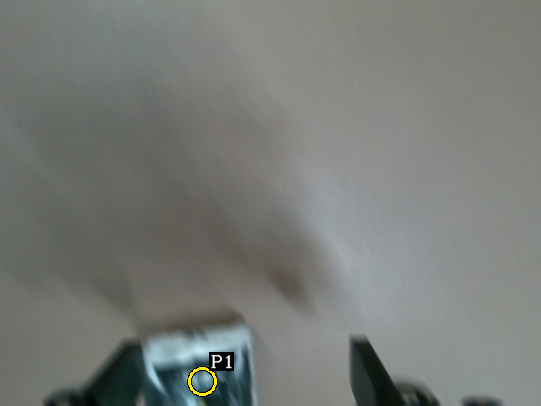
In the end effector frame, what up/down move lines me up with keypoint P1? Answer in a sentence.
In the wrist view, the vertical jog that puts the tool tip in line with keypoint P1 is 16 millimeters down.

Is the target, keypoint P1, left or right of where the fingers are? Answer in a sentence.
Relative to my fingers, keypoint P1 is on my left.

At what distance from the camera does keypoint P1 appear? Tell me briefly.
From the lens, keypoint P1 is about 163 millimeters away.

